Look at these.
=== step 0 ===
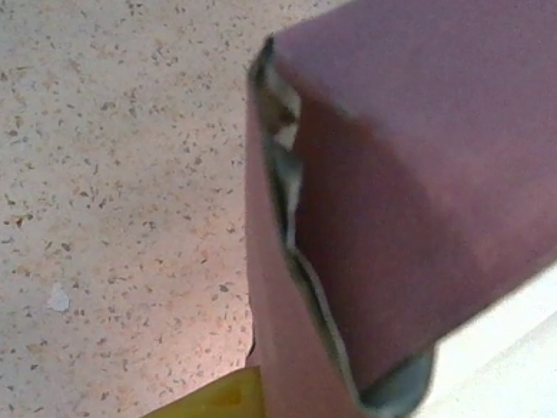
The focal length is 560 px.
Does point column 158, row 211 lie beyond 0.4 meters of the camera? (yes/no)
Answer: no
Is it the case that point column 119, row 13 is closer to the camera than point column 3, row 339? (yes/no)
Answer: no
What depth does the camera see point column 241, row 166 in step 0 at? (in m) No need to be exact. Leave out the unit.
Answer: 0.26
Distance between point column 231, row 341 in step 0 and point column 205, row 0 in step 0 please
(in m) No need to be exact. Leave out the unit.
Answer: 0.16
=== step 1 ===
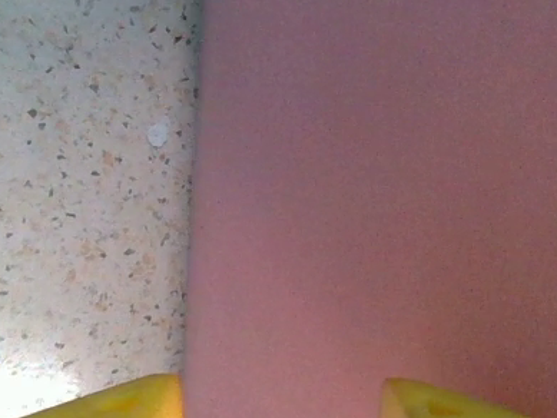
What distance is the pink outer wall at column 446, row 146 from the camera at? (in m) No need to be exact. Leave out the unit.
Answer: 0.10
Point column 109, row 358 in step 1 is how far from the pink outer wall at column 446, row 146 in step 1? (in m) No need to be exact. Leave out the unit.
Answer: 0.15
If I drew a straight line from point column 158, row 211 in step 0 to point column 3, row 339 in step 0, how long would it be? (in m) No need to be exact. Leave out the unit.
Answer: 0.08
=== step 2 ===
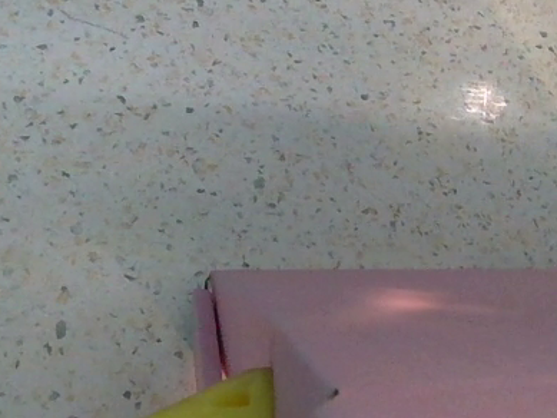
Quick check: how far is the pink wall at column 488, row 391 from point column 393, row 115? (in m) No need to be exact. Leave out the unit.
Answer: 0.18
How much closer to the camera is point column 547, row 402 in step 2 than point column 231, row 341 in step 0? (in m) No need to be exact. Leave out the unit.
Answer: 0.19
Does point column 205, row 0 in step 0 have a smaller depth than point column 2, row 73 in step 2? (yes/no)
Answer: no
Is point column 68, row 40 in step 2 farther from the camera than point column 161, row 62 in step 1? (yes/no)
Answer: yes
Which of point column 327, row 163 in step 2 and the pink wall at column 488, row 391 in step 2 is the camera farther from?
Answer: point column 327, row 163 in step 2
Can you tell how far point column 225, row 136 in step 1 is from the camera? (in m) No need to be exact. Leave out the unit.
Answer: 0.17
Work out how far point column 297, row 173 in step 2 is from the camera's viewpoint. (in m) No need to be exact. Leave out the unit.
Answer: 0.22
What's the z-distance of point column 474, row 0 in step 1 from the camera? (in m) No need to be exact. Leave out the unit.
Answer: 0.09
